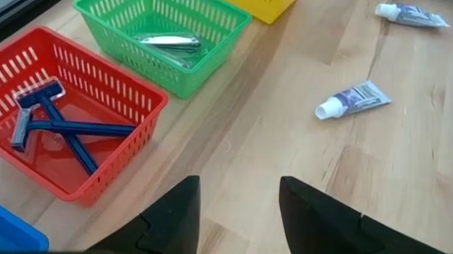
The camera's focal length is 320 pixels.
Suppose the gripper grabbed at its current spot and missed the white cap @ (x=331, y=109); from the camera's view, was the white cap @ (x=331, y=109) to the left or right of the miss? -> right
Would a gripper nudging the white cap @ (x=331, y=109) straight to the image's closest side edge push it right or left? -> right
